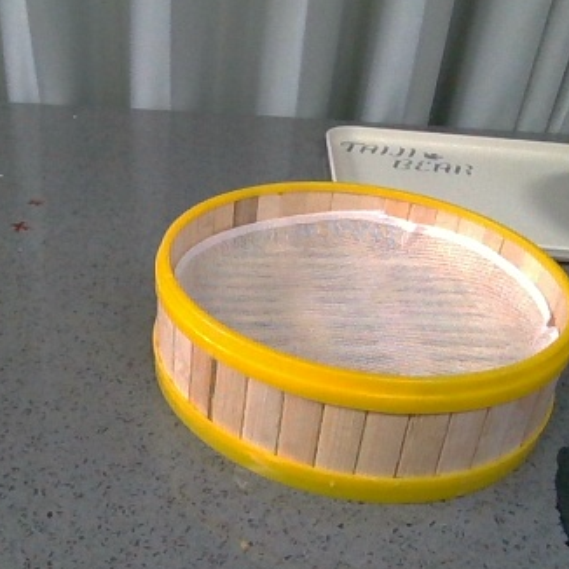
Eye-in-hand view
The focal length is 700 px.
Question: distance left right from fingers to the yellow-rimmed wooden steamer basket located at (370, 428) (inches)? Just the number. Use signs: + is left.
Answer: -2.4

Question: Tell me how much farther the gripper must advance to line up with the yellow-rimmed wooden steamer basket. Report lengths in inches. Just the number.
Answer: 5.8

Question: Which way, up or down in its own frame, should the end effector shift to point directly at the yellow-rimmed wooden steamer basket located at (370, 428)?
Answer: down

